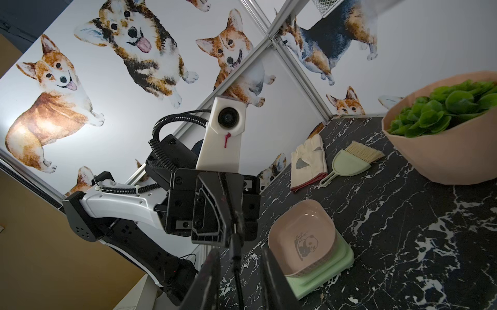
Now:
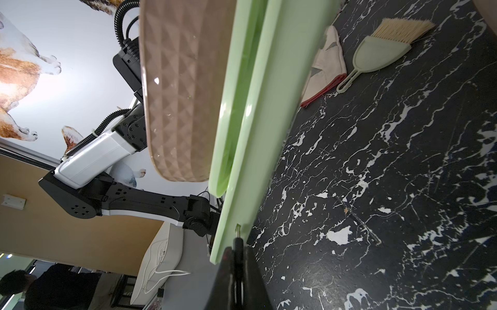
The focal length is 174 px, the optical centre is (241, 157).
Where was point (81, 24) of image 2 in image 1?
[132, 98]
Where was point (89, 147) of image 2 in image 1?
moved
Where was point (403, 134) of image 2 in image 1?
[366, 232]
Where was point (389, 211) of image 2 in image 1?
[357, 301]
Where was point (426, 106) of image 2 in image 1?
[382, 213]
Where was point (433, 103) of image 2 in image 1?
[386, 211]
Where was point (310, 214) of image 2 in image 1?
hidden
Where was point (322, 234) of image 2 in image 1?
out of view
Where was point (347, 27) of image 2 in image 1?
[329, 138]
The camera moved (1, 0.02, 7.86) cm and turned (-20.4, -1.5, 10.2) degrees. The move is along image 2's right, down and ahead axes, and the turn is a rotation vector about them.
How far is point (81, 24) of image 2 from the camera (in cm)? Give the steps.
In image 1: (132, 98)
Lens distortion: small, but non-square pixels can throw off triangulation
Estimated depth ≈ 51.2 cm
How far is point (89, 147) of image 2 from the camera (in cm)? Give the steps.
In image 1: it moved, so can't triangulate
Estimated depth ≈ 30.6 cm
